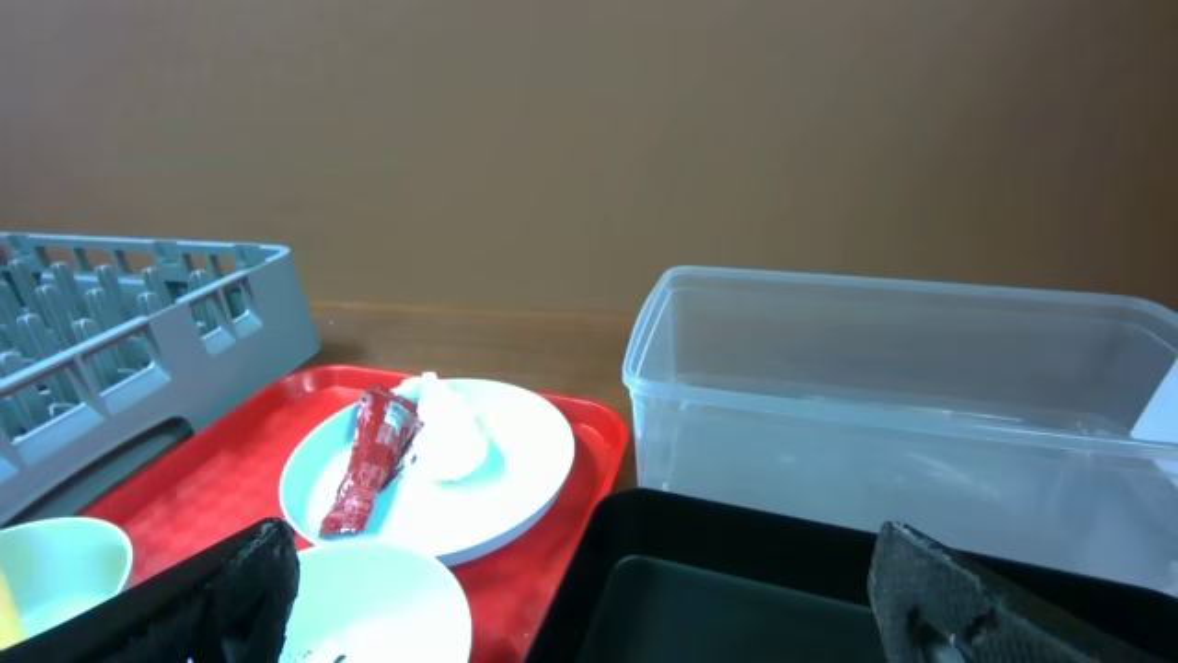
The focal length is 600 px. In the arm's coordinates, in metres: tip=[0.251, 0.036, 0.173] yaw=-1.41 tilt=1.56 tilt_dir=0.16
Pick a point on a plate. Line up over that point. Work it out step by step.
Plate: pixel (461, 518)
Going straight down, the gripper lands: below the picture
Gap right in the picture: about -0.078 m
Gap up in the picture: about 0.205 m
Picture right, in the arm's axes = (cos(yaw), sin(yaw)) = (cos(-1.41), sin(-1.41)) = (0.160, -0.987)
Picture up, in the arm's axes = (-sin(yaw), cos(yaw)) = (0.987, 0.160)
Move = gap right * picture right + gap up * picture up = -0.078 * (0.160, -0.987) + 0.205 * (0.987, 0.160) = (0.190, 0.110) m
Goal = tip + move = (0.251, 0.036) + (0.190, 0.110) = (0.441, 0.146) m
Distance to move = sqrt(0.190^2 + 0.110^2) = 0.220 m
Lined up before the move (within 0.02 m)? 0.220 >= 0.02, so no
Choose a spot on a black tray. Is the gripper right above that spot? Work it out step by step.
Black tray: pixel (705, 581)
Going straight down, the gripper lands: below the picture
Gap right in the picture: about 0.061 m
Gap up in the picture: about 0.159 m
Picture right, in the arm's axes = (cos(yaw), sin(yaw)) = (cos(-1.41), sin(-1.41)) = (0.160, -0.987)
Picture up, in the arm's axes = (-sin(yaw), cos(yaw)) = (0.987, 0.160)
Move = gap right * picture right + gap up * picture up = 0.061 * (0.160, -0.987) + 0.159 * (0.987, 0.160) = (0.167, -0.035) m
Goal = tip + move = (0.251, 0.036) + (0.167, -0.035) = (0.418, 0.001) m
Distance to move = sqrt(0.167^2 + (-0.035)^2) = 0.171 m
Lined up (within 0.02 m)? 0.171 >= 0.02, so no
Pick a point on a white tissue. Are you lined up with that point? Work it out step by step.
White tissue: pixel (451, 442)
Going straight down, the gripper lands: below the picture
Gap right in the picture: about -0.095 m
Gap up in the picture: about 0.269 m
Picture right, in the arm's axes = (cos(yaw), sin(yaw)) = (cos(-1.41), sin(-1.41)) = (0.160, -0.987)
Picture up, in the arm's axes = (-sin(yaw), cos(yaw)) = (0.987, 0.160)
Move = gap right * picture right + gap up * picture up = -0.095 * (0.160, -0.987) + 0.269 * (0.987, 0.160) = (0.250, 0.137) m
Goal = tip + move = (0.251, 0.036) + (0.250, 0.137) = (0.501, 0.173) m
Distance to move = sqrt(0.250^2 + 0.137^2) = 0.285 m
Lined up (within 0.02 m)? 0.285 >= 0.02, so no
